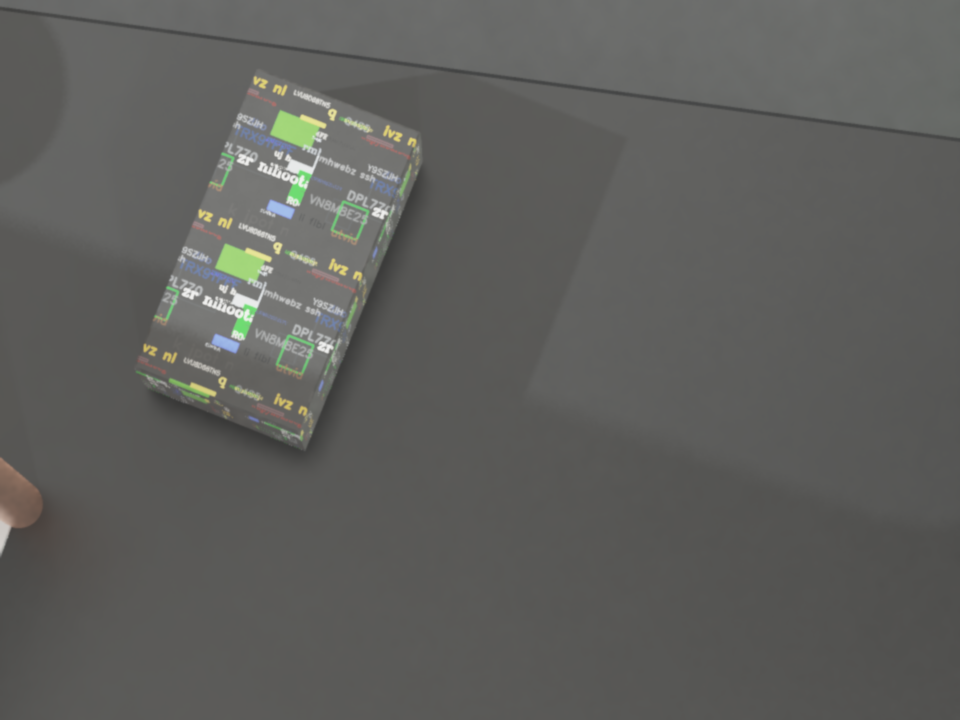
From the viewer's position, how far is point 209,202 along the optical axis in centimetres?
156.2

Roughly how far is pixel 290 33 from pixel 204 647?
2.391ft

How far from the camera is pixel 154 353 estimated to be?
1555 millimetres

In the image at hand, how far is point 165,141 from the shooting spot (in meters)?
1.635

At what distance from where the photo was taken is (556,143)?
1.636m

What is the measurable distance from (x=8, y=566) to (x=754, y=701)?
12.12 inches

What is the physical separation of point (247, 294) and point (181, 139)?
106 mm

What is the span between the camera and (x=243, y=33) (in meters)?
2.272

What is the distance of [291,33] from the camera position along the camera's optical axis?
2272 mm

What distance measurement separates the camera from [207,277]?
5.114 feet

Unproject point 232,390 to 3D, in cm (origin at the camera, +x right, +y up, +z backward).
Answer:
(-9.7, -1.2, -155.3)

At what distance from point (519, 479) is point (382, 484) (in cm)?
5.6

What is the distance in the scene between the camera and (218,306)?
1.557 m

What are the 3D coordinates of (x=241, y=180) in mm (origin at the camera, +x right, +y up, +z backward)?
(-94, 71, -1563)

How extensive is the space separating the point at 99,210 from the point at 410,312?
0.442 ft

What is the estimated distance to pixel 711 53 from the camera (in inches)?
89.43

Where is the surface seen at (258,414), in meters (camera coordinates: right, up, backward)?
(-0.087, -0.021, -1.552)

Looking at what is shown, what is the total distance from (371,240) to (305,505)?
0.123 meters
